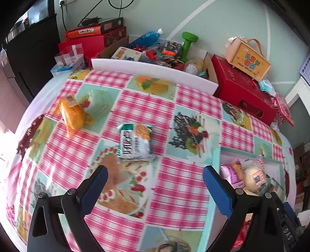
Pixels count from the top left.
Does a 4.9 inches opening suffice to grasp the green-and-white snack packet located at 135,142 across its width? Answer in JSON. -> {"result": true}
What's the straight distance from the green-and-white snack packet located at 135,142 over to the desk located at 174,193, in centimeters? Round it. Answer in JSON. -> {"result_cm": 11}
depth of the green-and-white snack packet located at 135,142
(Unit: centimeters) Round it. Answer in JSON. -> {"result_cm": 19}
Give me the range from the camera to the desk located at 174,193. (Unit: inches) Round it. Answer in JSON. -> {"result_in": 7}
